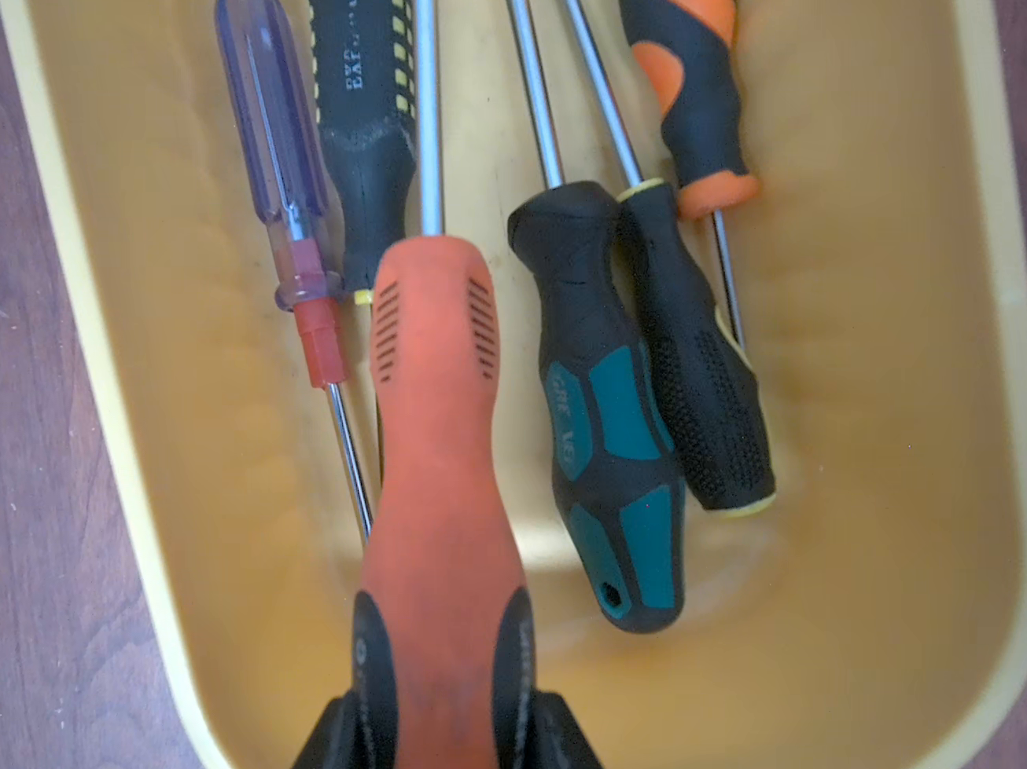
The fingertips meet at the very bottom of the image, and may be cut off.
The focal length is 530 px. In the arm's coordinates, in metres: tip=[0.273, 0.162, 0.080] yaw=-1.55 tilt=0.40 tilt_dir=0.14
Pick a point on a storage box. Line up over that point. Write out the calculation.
Storage box: pixel (943, 619)
Going straight down, the gripper lands at: (452, 730)
Gap right in the image ≈ 0.096 m
Gap up in the image ≈ 0.015 m
Image right, in the arm's axes = (cos(yaw), sin(yaw)) = (cos(-1.55), sin(-1.55)) = (0.021, -1.000)
Image up, in the arm's axes = (-sin(yaw), cos(yaw)) = (1.000, 0.021)
Move = gap right × image right + gap up × image up = 0.096 × (0.021, -1.000) + 0.015 × (1.000, 0.021) = (0.017, -0.096) m
Goal = tip + move = (0.273, 0.162) + (0.017, -0.096) = (0.290, 0.066) m
Distance to move = √(0.017² + (-0.096)²) = 0.097 m
Lined up before moving (within 0.02 m)? 0.097 ≥ 0.02, so no
